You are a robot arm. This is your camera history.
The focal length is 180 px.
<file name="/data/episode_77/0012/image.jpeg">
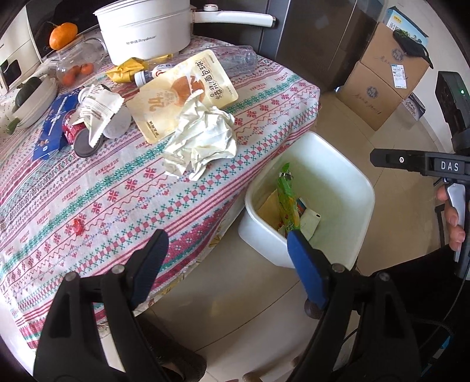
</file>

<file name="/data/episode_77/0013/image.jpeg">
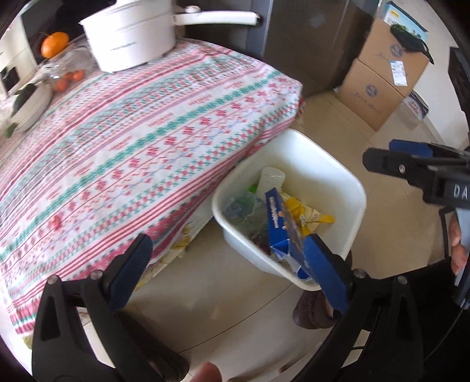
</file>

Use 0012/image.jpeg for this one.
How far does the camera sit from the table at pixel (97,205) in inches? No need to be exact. Around 7 inches.
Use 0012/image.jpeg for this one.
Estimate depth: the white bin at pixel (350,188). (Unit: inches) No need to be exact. Roughly 13 inches.
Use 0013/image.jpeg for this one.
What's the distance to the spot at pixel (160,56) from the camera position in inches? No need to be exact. Somewhere near 13 inches.
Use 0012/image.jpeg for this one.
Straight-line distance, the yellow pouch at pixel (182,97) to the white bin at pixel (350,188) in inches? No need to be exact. approx 15 inches
